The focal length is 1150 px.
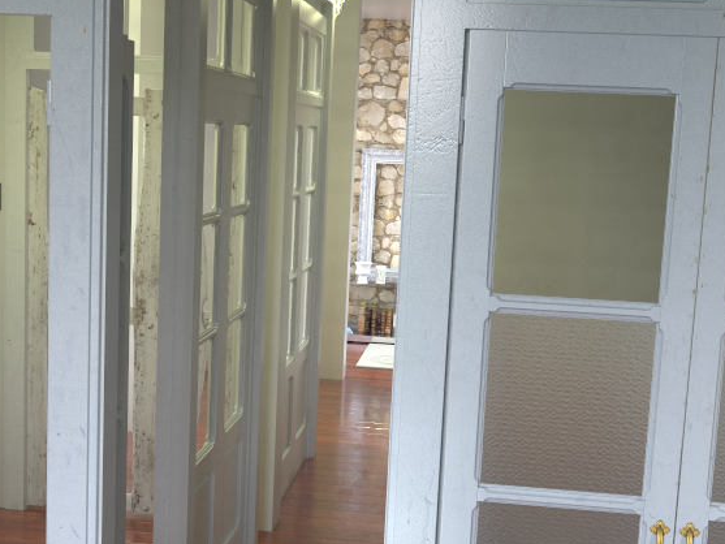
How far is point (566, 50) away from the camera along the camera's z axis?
2440 millimetres

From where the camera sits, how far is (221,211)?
171 inches

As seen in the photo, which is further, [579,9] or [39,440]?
[39,440]

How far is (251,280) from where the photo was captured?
4981mm

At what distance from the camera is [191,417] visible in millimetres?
3903

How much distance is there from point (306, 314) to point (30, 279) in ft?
5.58

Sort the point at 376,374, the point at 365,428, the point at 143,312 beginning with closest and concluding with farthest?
the point at 143,312, the point at 365,428, the point at 376,374

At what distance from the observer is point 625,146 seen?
2.46m

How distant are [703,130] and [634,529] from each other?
88 cm

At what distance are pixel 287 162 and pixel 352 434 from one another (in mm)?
2621

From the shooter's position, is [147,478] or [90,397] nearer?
[90,397]

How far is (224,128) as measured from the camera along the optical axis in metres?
4.31

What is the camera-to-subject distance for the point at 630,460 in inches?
100

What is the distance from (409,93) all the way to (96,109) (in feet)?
2.30

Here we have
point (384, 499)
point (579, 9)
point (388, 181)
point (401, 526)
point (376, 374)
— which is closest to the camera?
point (579, 9)

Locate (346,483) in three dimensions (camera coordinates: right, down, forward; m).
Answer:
(-0.09, 1.19, 6.44)

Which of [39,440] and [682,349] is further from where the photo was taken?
[39,440]

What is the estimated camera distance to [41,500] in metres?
5.76

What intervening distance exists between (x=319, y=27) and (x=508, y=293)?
4.11 m

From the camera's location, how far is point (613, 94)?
2.46 m

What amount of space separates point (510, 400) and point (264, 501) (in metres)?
3.25

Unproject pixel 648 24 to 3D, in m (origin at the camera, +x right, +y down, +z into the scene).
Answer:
(0.59, -0.51, 2.41)

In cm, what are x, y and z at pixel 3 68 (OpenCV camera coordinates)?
(-172, -97, 549)
